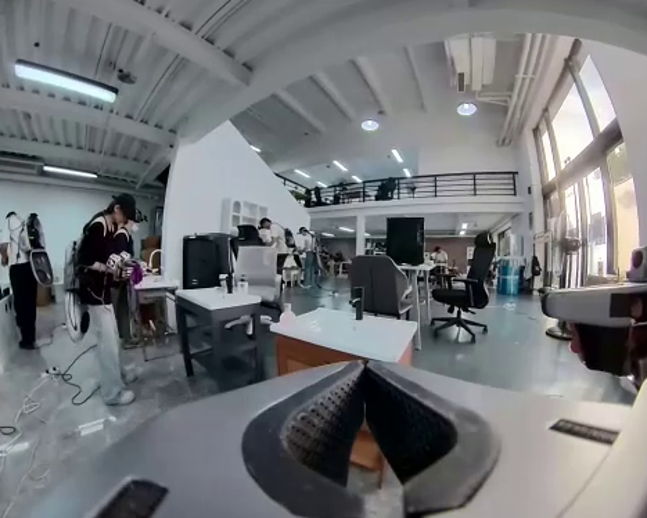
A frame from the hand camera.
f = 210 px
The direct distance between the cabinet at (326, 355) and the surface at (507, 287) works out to five hundred fifteen centimetres.
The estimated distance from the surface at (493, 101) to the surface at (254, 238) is six hundred thirty-six centimetres.
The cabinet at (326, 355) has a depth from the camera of eighty-two centimetres.
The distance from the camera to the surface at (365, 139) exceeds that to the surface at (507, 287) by three hundred thirty centimetres.
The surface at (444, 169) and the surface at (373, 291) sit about six hundred thirty-six centimetres from each other.
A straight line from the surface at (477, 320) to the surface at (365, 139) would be seven hundred sixteen centimetres long.
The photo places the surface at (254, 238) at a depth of two hundred fifty-two centimetres.
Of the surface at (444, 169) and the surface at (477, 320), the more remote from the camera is the surface at (444, 169).
